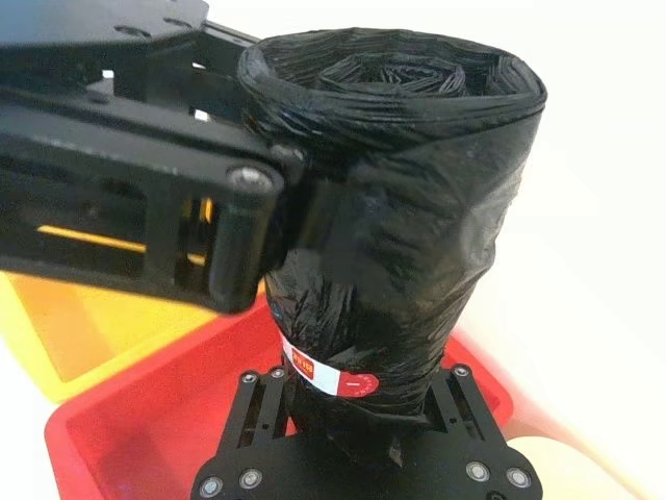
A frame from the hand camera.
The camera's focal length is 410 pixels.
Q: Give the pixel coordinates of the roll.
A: column 395, row 208
